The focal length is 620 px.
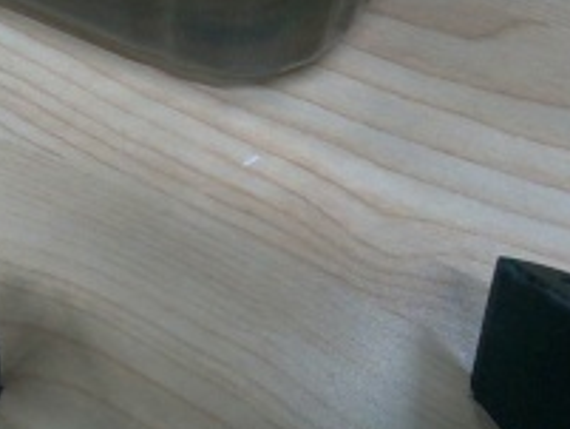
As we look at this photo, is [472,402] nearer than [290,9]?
Yes

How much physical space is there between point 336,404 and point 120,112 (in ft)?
0.236

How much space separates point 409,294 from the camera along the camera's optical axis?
0.372 feet

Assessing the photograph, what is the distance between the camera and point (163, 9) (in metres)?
0.126

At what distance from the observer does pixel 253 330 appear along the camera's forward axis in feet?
0.345

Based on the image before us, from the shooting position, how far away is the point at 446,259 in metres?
0.118

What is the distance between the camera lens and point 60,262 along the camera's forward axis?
0.106 metres

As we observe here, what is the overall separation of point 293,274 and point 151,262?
2.6 centimetres

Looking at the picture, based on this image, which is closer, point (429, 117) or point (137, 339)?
point (137, 339)

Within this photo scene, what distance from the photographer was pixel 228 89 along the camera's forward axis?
0.134 m

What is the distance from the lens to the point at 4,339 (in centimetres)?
9.7

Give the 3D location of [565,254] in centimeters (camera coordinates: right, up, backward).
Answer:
(5.0, -0.8, -12.3)

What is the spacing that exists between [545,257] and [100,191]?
83mm

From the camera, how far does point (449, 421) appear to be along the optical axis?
0.335 ft

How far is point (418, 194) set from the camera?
0.411 ft

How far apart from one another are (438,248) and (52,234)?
2.80 inches

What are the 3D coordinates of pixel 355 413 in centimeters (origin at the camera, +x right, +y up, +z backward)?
(1.1, -3.2, -10.0)

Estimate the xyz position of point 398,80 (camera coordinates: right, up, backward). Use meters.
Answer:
(0.023, 0.028, -0.141)

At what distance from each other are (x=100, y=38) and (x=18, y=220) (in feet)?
0.164

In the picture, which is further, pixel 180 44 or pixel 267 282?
pixel 180 44

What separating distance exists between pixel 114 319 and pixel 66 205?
2.6 centimetres
